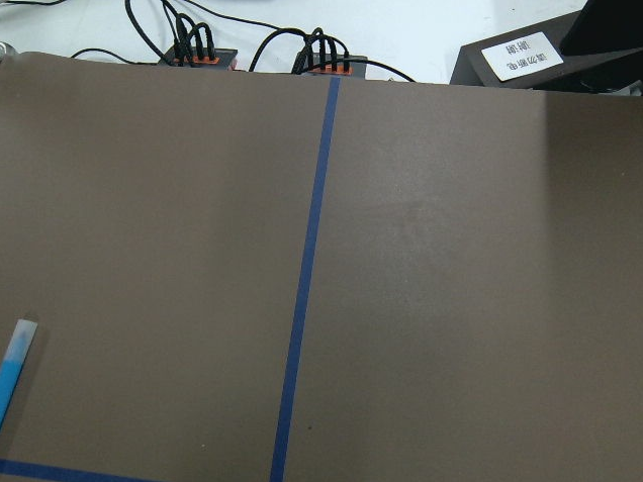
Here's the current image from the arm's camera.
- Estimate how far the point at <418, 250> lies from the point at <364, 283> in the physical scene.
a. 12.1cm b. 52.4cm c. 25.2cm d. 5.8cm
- d. 5.8cm
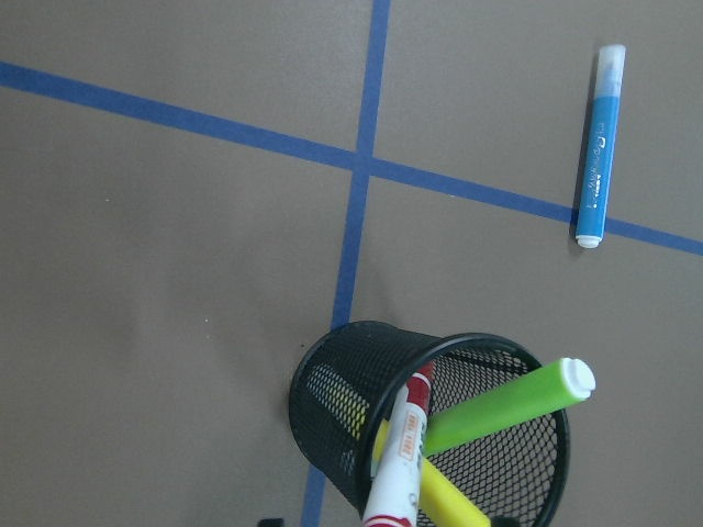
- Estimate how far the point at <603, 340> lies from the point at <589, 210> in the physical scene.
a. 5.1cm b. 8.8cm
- b. 8.8cm
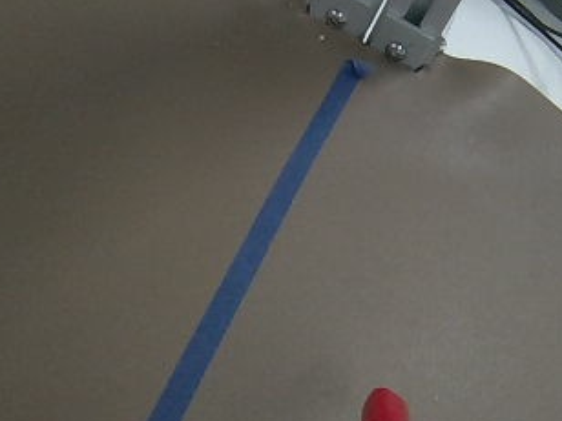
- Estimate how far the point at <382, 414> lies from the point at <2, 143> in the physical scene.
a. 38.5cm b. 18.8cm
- b. 18.8cm
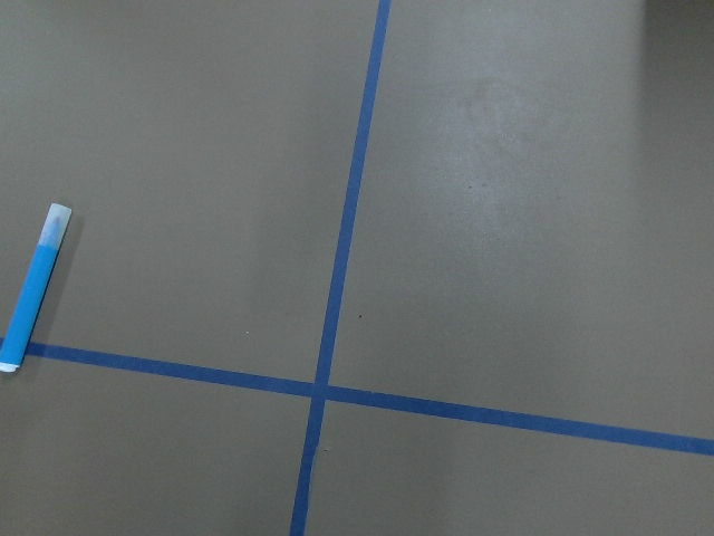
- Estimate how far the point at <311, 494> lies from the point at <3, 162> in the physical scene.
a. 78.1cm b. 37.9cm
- b. 37.9cm
